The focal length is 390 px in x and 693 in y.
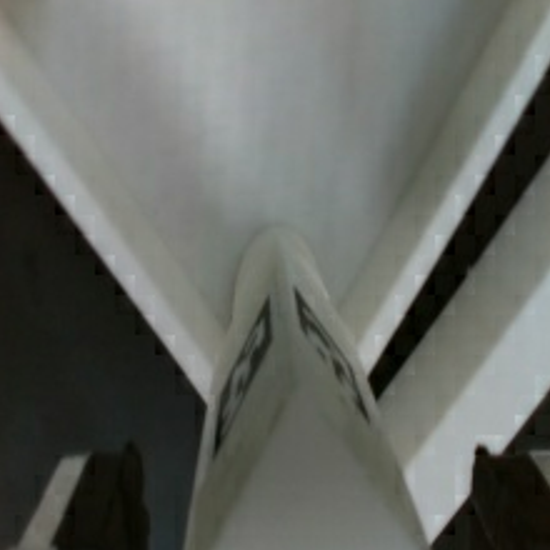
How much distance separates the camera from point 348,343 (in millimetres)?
117

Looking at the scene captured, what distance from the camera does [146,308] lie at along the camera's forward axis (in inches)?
4.82

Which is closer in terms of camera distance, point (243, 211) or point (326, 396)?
point (326, 396)

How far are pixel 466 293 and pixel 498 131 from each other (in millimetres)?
44

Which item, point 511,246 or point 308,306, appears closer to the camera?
point 308,306

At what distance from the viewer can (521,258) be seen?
5.46 inches

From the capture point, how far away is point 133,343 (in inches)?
6.05

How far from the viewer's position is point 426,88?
0.141 metres

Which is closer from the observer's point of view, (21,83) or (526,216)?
(21,83)

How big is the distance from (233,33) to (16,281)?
96mm

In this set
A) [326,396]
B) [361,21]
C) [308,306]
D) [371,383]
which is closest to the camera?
[326,396]

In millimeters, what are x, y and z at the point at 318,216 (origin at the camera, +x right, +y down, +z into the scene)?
(16, -12, 147)

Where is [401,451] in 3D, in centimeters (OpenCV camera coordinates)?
(4.5, 3.6, 14.2)

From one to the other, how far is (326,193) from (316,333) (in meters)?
0.065

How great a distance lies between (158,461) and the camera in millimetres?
161

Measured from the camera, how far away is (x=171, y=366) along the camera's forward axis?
15.6 centimetres

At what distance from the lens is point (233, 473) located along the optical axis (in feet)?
0.216

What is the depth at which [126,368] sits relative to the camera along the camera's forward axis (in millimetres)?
155

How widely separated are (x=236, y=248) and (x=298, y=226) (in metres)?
0.024

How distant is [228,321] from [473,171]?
0.292 feet

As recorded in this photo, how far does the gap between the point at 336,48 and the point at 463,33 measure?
0.045 m

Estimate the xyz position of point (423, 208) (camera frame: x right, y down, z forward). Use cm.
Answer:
(5.1, -1.3, 13.6)

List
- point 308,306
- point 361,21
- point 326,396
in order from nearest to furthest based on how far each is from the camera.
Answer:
point 326,396 < point 308,306 < point 361,21
